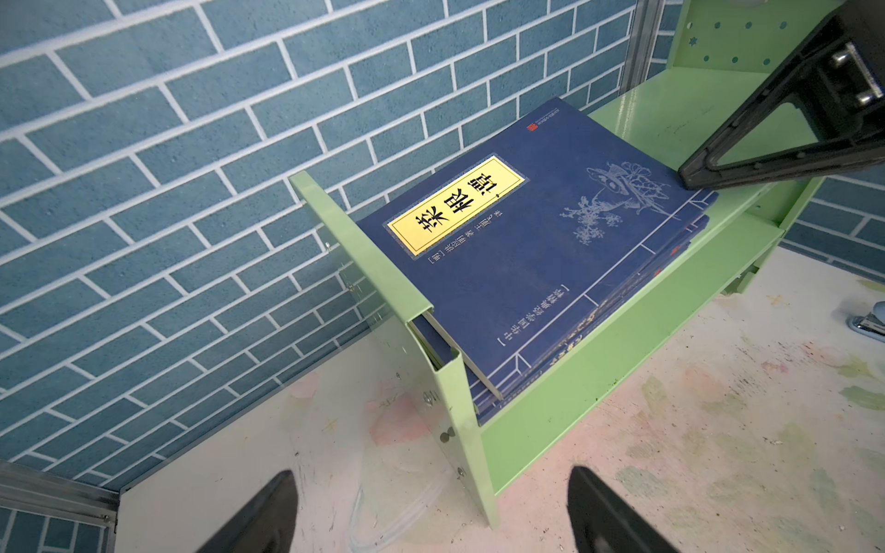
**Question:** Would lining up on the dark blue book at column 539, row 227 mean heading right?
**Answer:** Yes.

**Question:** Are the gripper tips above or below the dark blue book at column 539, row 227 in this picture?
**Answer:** Below.

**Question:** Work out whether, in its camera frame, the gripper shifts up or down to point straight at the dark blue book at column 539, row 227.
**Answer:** Up.

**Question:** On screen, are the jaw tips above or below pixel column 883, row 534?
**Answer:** Above.

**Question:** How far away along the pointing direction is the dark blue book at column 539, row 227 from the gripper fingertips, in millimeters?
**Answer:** Roughly 125 mm.

